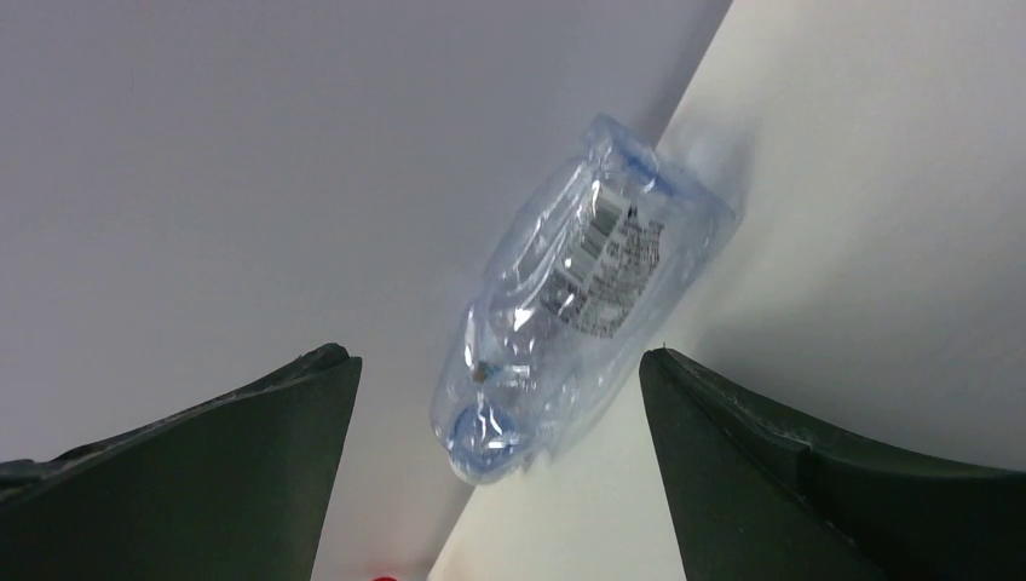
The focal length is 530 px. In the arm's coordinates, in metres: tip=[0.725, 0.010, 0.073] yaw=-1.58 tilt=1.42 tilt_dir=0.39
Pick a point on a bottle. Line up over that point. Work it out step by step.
Bottle: at (617, 233)
Spot straight below the gripper: (647, 362)
Offset right in the image ≈ 0.020 m, after correcting for the viewing angle (in raw pixels, the point is left of the landing spot)
Offset up in the image ≈ 0.034 m
Image right, in the arm's axes = (cos(yaw), sin(yaw)) = (cos(-1.58), sin(-1.58)) = (-0.009, -1.000)
Image up, in the arm's axes = (-sin(yaw), cos(yaw)) = (1.000, -0.009)
Move = offset right * image right + offset up * image up = 0.020 * (-0.009, -1.000) + 0.034 * (1.000, -0.009) = (0.034, -0.020) m
Target = tip + move = (0.725, 0.010) + (0.034, -0.020) = (0.759, -0.010) m
Distance to move = sqrt(0.034^2 + (-0.020)^2) = 0.039 m
Lined up already (within 0.02 m)? 0.039 >= 0.02, so no
